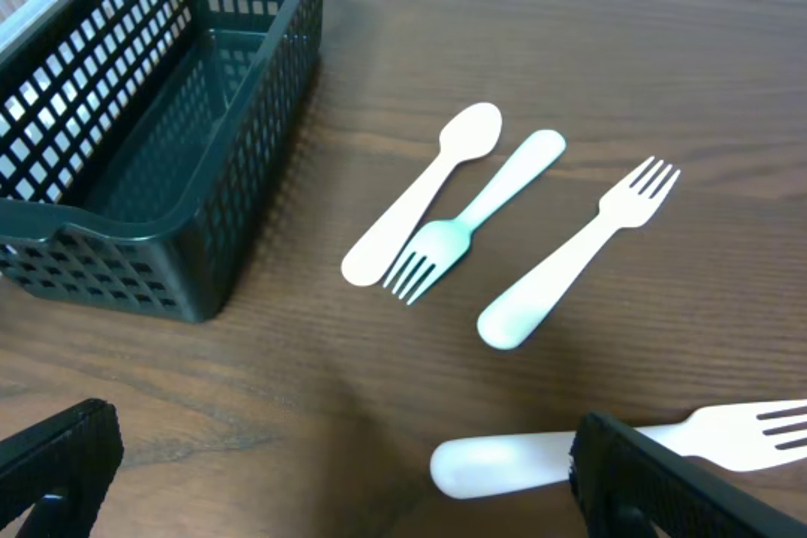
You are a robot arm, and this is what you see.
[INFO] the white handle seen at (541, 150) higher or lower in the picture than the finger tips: higher
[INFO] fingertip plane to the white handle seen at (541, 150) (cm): 23.4
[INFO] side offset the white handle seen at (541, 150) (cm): right 12.3
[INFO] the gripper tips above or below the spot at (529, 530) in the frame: above
